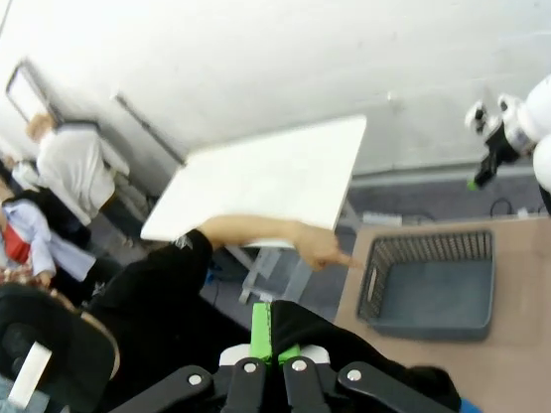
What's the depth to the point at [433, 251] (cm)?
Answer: about 82.2 centimetres
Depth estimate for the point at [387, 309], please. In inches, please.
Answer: about 33.6 inches
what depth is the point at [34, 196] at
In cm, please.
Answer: about 207.3 centimetres
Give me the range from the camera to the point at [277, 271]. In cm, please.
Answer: about 237.1 centimetres
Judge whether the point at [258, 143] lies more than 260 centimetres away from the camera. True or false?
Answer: false
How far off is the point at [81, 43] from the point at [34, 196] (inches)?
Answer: about 46.4 inches
